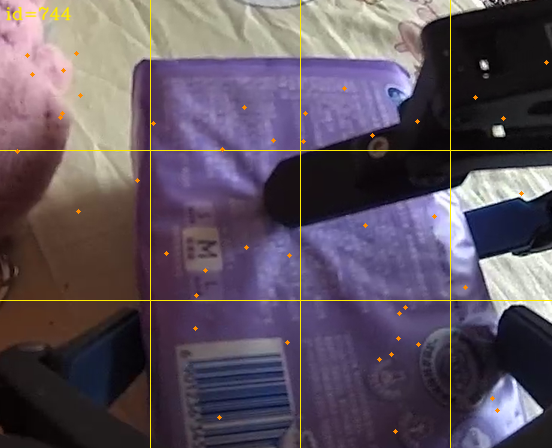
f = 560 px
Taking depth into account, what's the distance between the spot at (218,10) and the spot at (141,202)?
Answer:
Just about 17.2 centimetres.
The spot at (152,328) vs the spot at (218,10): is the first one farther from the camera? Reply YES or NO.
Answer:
NO
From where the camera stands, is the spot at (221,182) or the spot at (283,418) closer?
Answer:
I'd say the spot at (283,418).
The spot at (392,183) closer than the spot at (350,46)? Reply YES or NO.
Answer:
YES
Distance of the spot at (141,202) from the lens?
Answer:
Somewhere near 13.8 centimetres.
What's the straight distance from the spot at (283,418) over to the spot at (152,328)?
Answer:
Somewhere around 3.6 centimetres.
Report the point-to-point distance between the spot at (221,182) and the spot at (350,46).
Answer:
Around 16.6 centimetres.
